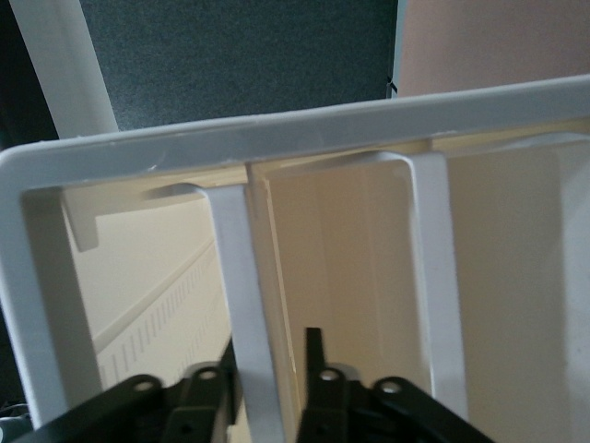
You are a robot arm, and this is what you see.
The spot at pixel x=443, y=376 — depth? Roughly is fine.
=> Around 13 cm.
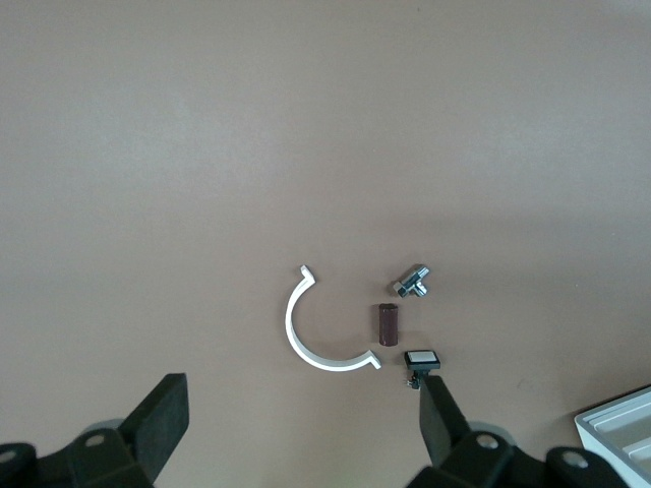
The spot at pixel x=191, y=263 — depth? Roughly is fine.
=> Around 60 cm.
